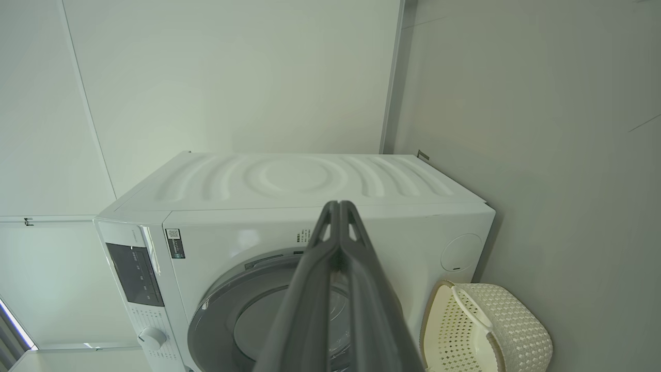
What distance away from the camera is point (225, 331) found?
1.838ft

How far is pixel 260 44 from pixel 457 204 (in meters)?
0.820

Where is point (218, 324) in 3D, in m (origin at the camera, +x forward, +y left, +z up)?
(0.538, 0.239, -0.249)

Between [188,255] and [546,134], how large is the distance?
68.6cm

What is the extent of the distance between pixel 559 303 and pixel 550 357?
96 millimetres

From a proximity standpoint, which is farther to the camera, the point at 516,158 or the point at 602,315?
the point at 516,158

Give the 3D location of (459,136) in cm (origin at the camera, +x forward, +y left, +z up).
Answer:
(66.9, -34.1, 18.9)

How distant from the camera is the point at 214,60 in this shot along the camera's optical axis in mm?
862

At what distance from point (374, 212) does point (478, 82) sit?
42.0 centimetres

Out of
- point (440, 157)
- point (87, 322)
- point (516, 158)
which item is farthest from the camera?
point (87, 322)

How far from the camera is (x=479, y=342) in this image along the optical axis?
532mm

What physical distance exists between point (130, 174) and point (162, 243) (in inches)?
27.73

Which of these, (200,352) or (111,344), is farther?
(111,344)

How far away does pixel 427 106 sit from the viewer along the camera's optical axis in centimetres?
81.6

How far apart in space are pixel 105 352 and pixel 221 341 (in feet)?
3.834

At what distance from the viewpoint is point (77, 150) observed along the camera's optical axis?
35.30 inches

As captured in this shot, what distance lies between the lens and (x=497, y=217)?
54.2 centimetres

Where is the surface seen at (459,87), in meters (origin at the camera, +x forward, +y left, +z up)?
(0.669, -0.344, 0.319)

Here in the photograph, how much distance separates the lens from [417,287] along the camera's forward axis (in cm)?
56.5

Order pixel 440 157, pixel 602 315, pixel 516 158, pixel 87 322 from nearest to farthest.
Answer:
pixel 602 315 < pixel 516 158 < pixel 440 157 < pixel 87 322

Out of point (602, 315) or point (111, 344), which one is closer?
point (602, 315)

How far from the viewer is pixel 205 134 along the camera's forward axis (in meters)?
0.943

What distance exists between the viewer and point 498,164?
0.543 metres
